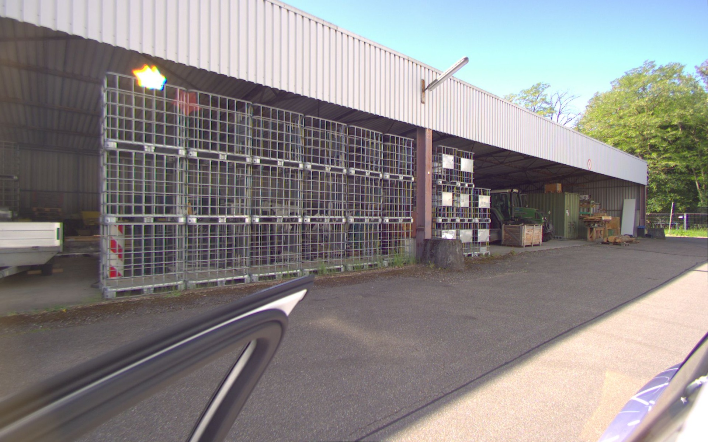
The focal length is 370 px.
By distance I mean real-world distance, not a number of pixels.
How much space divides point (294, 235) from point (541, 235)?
13.9m

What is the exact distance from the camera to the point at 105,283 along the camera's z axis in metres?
5.95

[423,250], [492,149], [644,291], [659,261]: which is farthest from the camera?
[492,149]

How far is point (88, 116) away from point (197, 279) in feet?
34.2

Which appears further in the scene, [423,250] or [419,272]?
[423,250]

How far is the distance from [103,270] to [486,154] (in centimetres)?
2110

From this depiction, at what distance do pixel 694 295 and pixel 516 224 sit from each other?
36.7ft

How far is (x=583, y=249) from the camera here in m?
15.8

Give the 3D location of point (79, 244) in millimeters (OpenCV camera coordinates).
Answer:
(-7974, 785, 10825)

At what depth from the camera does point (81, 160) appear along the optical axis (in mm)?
17074

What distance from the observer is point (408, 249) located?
1086 cm

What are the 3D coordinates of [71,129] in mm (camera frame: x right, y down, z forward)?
(-10940, -3313, 14408)

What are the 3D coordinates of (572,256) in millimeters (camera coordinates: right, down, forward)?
(7866, 1363, 12913)

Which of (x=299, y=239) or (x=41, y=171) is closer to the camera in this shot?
(x=299, y=239)

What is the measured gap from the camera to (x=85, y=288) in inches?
255

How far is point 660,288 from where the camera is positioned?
24.8ft

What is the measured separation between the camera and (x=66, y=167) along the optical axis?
54.9 ft

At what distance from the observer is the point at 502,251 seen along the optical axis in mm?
13348

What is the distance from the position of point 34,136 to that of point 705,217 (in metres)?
53.4

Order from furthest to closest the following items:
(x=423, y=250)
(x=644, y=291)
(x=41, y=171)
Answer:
(x=41, y=171) > (x=423, y=250) > (x=644, y=291)

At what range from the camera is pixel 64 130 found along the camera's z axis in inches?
562

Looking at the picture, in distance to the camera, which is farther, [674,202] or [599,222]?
[674,202]

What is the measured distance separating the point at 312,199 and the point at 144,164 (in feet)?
11.2
